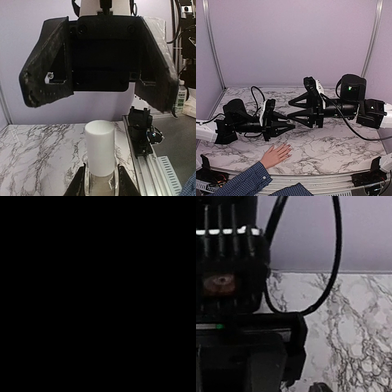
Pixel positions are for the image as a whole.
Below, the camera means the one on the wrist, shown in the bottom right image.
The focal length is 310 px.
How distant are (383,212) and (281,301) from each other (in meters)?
0.375

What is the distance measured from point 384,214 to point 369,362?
1.357 feet

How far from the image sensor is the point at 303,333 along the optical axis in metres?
0.191

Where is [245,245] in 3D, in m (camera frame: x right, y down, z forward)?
(-0.017, -0.017, 0.108)

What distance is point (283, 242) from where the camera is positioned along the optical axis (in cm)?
78.3

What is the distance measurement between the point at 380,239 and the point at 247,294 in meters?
0.782

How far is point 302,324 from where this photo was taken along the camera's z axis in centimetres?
18.8

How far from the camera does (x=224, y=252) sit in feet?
0.348

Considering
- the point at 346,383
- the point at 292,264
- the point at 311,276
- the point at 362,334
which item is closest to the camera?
the point at 346,383

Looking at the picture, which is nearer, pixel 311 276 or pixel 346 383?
pixel 346 383

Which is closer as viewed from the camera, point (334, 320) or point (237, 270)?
point (237, 270)

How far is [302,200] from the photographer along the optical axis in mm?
717

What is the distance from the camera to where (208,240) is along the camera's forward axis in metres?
0.105

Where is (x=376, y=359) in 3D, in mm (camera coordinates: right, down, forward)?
(166, 131, 597)

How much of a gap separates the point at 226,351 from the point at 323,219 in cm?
65.0

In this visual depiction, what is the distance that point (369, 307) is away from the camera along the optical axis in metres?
0.718

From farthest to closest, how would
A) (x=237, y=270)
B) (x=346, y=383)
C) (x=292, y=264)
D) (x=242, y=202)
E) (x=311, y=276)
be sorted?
(x=292, y=264)
(x=311, y=276)
(x=346, y=383)
(x=242, y=202)
(x=237, y=270)

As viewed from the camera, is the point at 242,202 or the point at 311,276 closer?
the point at 242,202

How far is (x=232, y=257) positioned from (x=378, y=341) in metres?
0.579

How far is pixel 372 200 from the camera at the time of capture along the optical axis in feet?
2.508

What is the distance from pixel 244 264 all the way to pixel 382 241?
0.807 metres

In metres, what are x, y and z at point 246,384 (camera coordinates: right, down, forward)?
(-0.023, 0.048, 0.156)

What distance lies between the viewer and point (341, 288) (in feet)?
2.463
